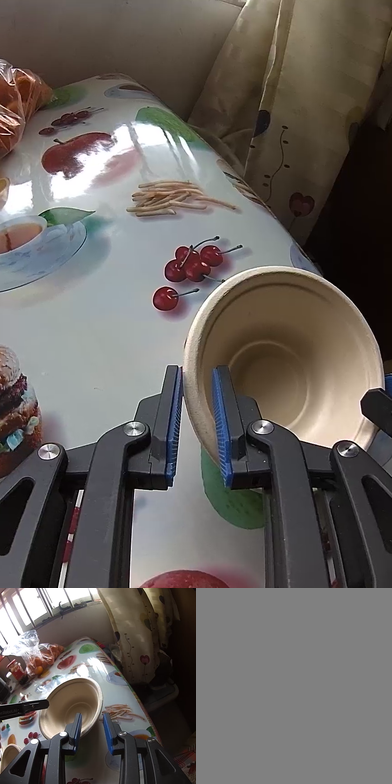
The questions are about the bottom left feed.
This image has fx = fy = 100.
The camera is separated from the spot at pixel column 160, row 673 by 18.3 inches.
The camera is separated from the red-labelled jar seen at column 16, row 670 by 13.4 inches.
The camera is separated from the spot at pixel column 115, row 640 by 24.3 inches.
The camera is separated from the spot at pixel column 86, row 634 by 22.0 inches.
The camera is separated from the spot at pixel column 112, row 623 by 13.2 inches.
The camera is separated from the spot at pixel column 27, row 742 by 6.6 inches.
